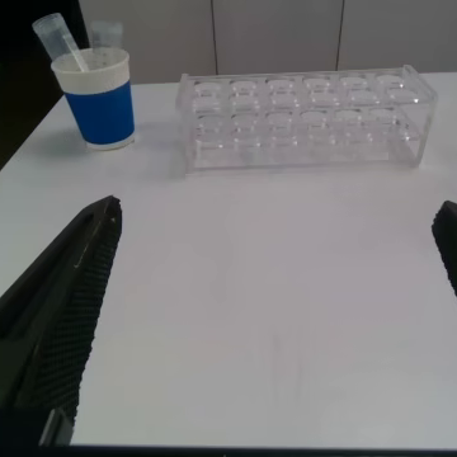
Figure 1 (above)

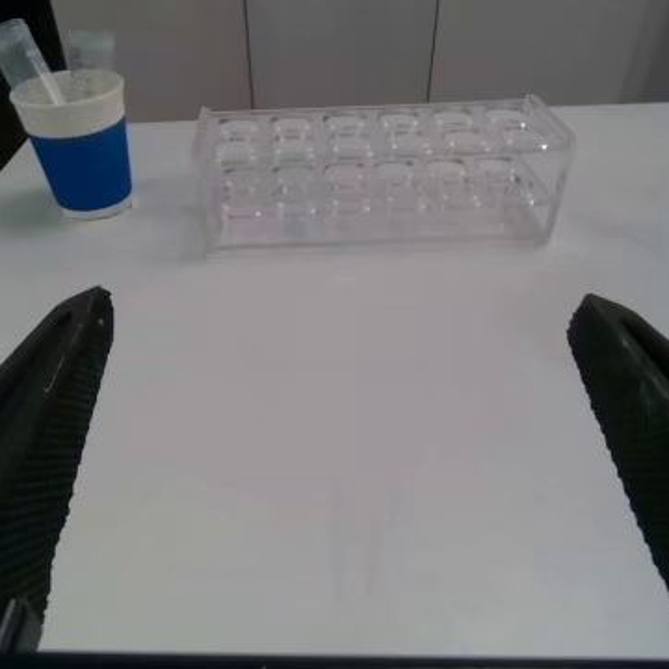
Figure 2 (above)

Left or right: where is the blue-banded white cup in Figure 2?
left
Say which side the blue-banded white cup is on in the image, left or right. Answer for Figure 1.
left
